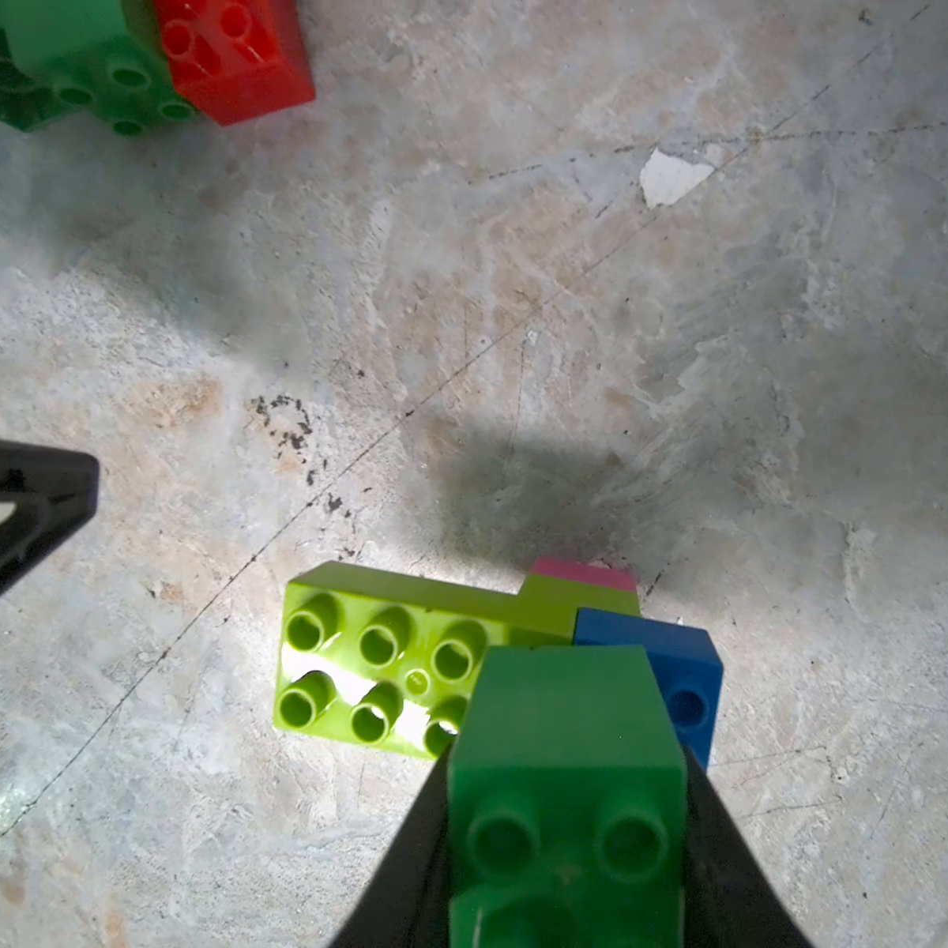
**Question:** Is the claw right of the lime brick at [373, 657]? Write 1 for yes and 0 for no.
**Answer:** 1

**Question:** Of the two objects the pink brick at [582, 574] and the blue brick at [685, 681], which is at the smaller distance from the gripper's fingertips?
**Answer:** the blue brick

